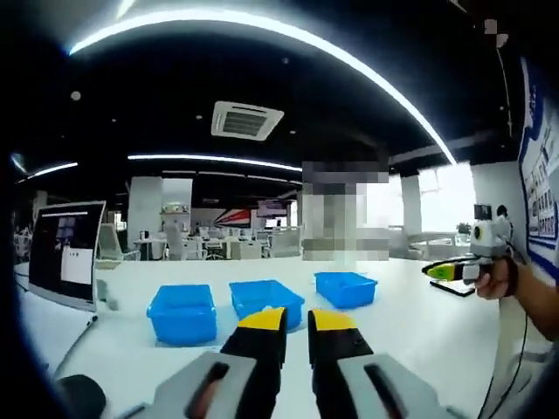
Estimate depth: the spot at pixel (185, 323). Measure in cm. No need to be exact. Return JSON.
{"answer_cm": 23}
Estimate depth: the white table located at (419, 332). Measure in cm. No need to be exact. Return JSON.
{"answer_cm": 24}
Estimate depth: the spot at pixel (410, 121). Measure in cm. No need to be exact. Return JSON.
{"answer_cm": 229}
Estimate depth: the spot at pixel (205, 337). Measure in cm. No need to be exact. Return JSON.
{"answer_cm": 24}
Estimate depth: the spot at pixel (292, 370). Measure in cm. No need to be exact. Return JSON.
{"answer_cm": 19}
Estimate depth: the spot at pixel (387, 285). Measure in cm. No need to be exact. Return JSON.
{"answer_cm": 55}
Not the pixel distance, the real one: how far is the spot at pixel (387, 285) from the spot at pixel (292, 370), in cm? No need to be exact. Return JSON.
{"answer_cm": 48}
